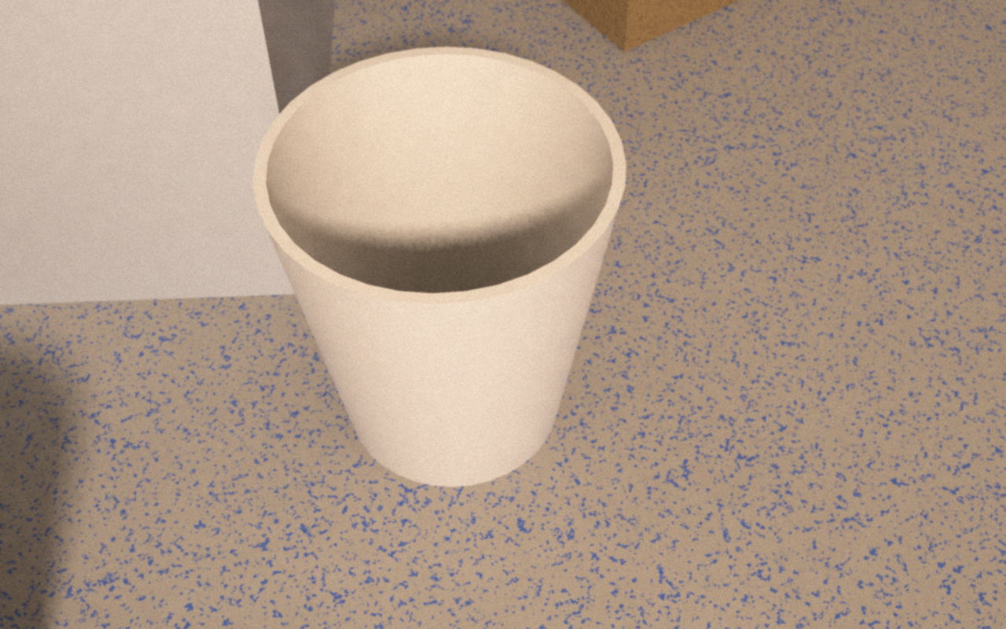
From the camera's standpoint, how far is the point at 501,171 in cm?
33.0

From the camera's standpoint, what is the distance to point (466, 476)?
13.00 inches

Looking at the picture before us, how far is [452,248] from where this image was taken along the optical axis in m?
0.351

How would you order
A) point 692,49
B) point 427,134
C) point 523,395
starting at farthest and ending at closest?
point 692,49
point 427,134
point 523,395

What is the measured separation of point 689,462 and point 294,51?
165 mm

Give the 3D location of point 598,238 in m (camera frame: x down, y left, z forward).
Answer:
(-0.017, -0.021, 0.268)

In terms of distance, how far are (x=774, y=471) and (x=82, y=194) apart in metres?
0.209

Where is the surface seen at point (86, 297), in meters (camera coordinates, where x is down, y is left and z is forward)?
(-0.005, 0.129, 0.377)

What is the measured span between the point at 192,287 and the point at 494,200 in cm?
10.4

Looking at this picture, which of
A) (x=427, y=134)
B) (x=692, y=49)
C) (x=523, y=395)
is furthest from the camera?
(x=692, y=49)

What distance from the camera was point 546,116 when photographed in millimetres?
311

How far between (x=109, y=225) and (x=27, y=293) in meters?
0.043

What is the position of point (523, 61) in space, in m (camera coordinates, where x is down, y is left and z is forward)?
(-0.064, -0.005, 0.308)

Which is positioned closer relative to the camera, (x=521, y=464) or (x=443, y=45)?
(x=521, y=464)

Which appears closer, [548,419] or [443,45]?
[548,419]

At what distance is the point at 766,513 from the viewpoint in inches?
12.95

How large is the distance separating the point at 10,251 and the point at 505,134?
15.4 cm

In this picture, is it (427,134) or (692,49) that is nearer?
(427,134)

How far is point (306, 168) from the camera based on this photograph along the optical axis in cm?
30.6

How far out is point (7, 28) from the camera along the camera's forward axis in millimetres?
300

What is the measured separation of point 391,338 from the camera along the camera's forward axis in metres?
0.271

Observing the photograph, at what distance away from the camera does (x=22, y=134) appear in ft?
1.071

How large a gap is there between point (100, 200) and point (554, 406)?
0.464ft
